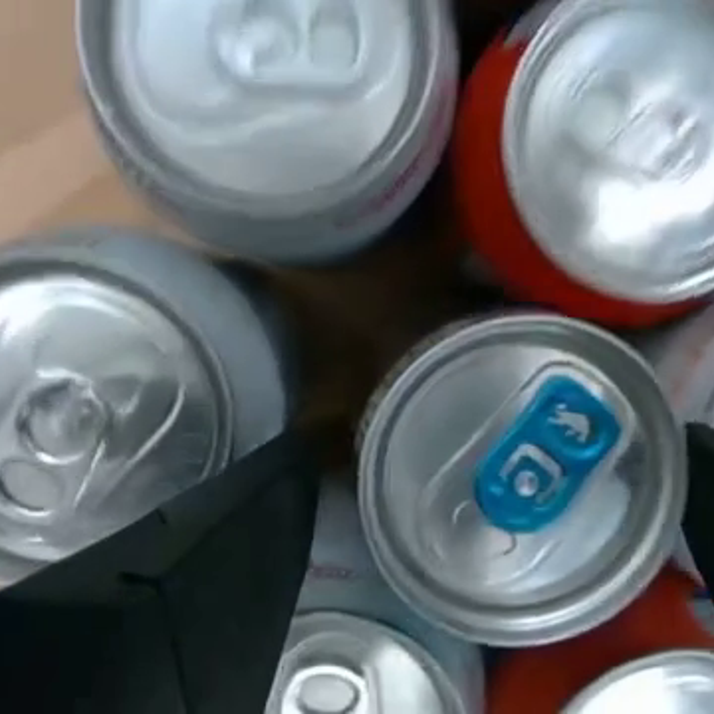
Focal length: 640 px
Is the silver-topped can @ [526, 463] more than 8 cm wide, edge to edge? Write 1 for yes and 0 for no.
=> 0
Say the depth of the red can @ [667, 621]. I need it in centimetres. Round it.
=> ~12 cm
